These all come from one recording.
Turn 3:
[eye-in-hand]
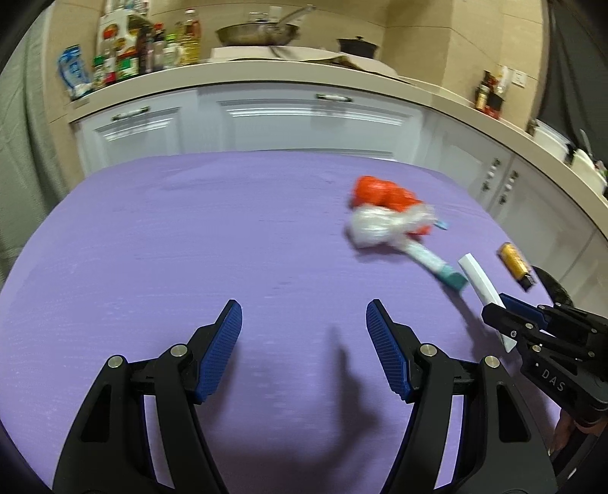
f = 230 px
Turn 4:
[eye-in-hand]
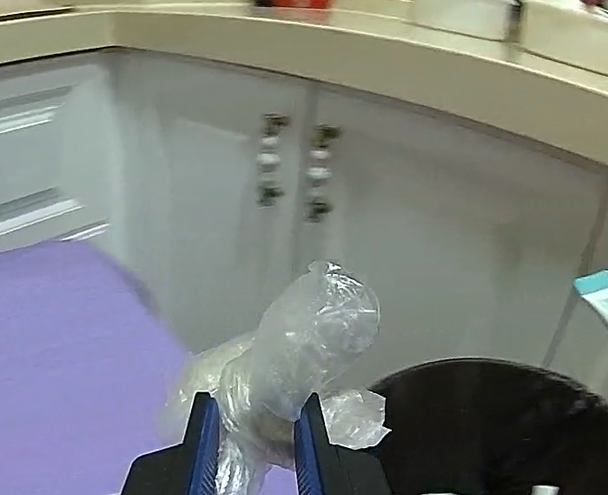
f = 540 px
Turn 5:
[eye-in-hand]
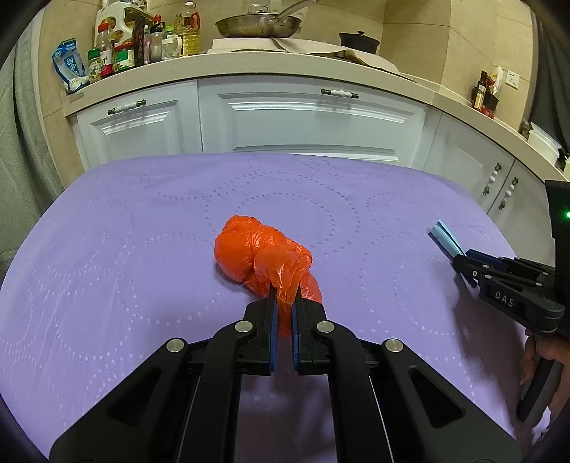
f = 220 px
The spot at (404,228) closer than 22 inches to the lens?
yes

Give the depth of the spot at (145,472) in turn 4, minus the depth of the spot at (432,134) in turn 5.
-22.1 inches

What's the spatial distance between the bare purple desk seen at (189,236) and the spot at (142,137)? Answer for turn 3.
~20.9 inches

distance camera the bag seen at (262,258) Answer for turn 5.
~5.1 inches

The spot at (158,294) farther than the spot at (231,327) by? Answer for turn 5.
~2.7 inches

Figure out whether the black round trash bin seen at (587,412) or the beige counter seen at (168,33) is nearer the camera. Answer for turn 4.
the black round trash bin

